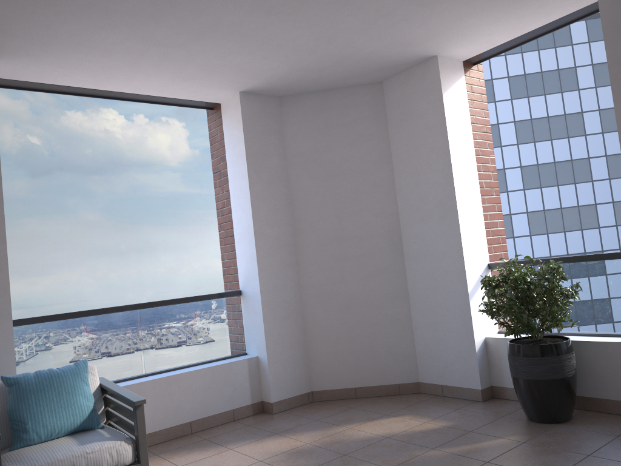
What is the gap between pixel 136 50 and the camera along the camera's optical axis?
150 inches

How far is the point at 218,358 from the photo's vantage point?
4837 mm

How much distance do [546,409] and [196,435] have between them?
8.66ft

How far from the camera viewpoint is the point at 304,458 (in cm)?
353

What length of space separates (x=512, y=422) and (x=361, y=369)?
151cm

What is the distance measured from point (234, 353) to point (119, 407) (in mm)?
1636

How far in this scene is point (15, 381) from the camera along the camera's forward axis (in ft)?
10.3

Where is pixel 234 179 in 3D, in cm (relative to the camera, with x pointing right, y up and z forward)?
(-71, 50, 504)

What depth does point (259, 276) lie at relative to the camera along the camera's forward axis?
4.79 m

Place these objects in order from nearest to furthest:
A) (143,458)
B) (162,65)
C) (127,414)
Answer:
1. (143,458)
2. (127,414)
3. (162,65)

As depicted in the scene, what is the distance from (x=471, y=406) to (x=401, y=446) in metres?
0.99

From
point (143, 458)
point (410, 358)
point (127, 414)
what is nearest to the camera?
point (143, 458)

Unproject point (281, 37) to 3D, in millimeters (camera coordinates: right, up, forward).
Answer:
(-211, 1405, 3864)

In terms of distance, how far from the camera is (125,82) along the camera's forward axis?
439 centimetres

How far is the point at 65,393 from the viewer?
3197mm

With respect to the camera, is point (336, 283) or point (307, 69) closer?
point (307, 69)

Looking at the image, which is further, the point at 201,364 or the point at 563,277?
the point at 201,364

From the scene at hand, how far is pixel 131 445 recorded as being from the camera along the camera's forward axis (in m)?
3.04

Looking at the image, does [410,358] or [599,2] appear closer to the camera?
[599,2]

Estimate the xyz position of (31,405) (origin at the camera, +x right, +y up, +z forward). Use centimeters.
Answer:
(-160, -99, 308)

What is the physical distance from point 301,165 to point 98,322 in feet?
7.40

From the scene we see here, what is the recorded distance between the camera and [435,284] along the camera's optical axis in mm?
4682

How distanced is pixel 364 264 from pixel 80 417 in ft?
8.91
